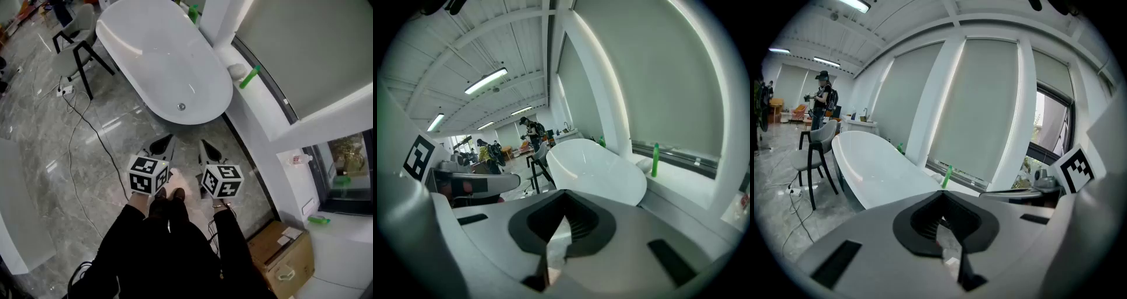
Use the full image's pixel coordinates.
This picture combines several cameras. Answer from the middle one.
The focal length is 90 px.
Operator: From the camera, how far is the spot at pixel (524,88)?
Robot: Depth: 284.7cm.
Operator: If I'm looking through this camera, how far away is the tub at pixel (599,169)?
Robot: About 106.3cm.
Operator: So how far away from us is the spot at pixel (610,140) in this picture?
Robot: It's 84.0cm away.
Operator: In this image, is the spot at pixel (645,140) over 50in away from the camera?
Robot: no
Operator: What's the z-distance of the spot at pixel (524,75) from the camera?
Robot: The depth is 214.6cm.
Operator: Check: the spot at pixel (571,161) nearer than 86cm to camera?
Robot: no
